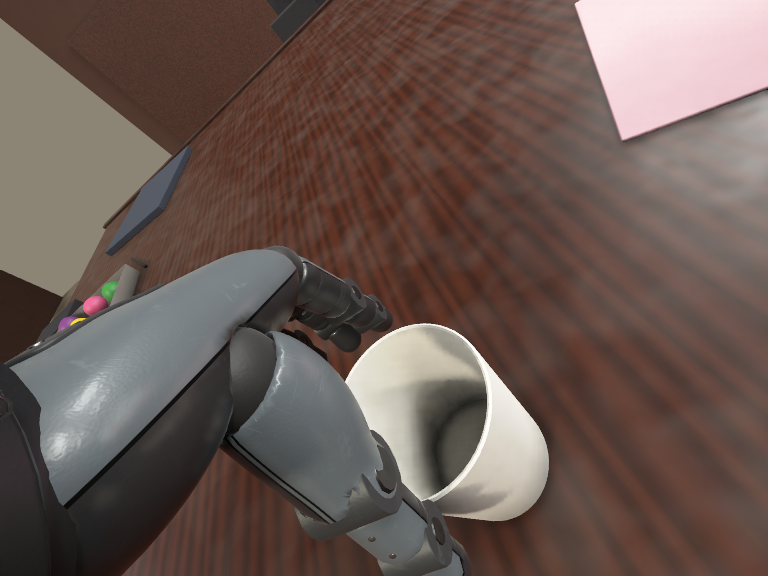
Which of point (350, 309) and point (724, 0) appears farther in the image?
point (724, 0)

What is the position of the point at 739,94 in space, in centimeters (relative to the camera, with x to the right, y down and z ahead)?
(22.8, -12.4, 24.0)

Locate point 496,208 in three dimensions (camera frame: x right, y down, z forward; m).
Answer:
(0.095, -0.067, 0.314)

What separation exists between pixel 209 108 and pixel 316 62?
123.20 inches

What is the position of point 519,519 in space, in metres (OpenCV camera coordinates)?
(0.069, 0.118, 0.190)

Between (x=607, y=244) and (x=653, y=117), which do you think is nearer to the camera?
(x=607, y=244)

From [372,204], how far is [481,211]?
14.8cm

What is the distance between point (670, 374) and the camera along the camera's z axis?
18.6cm

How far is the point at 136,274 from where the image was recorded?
2.684 feet

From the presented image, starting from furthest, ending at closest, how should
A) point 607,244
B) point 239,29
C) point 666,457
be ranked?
point 239,29 > point 607,244 > point 666,457

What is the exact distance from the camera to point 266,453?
82 mm

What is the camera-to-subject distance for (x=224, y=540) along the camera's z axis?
0.29 meters

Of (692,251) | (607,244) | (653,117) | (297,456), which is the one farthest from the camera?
(653,117)

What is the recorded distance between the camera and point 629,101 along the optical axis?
0.946ft

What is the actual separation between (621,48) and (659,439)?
0.33m

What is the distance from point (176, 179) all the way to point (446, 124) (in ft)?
3.29

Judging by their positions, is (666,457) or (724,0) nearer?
(666,457)

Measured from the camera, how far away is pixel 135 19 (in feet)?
9.68

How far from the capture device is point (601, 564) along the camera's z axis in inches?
6.48

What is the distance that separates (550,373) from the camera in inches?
8.63

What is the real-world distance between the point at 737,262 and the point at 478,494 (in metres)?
0.18

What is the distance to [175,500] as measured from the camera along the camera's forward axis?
6.1 cm

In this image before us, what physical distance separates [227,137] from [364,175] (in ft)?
2.53
